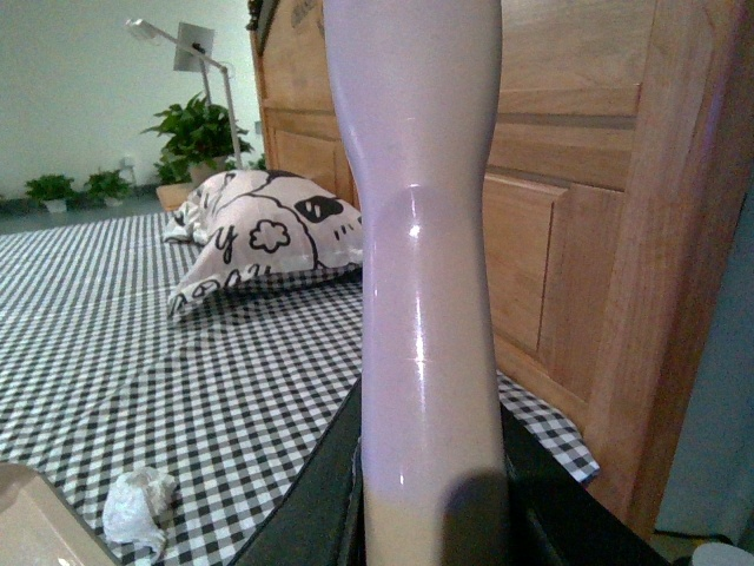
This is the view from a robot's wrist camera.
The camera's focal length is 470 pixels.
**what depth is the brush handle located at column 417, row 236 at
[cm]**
Approximately 8.4cm.

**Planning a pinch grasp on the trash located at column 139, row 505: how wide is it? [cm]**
Approximately 5.8cm.

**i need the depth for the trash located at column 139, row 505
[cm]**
Approximately 40.5cm.

